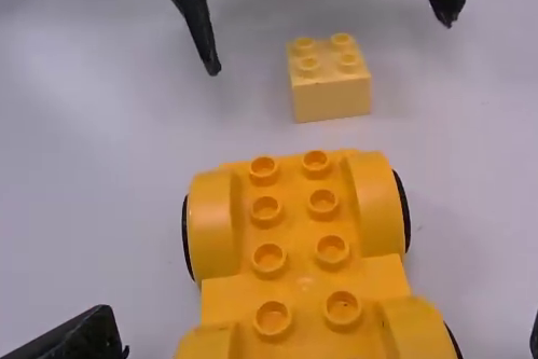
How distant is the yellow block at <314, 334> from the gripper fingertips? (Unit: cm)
0.3 cm
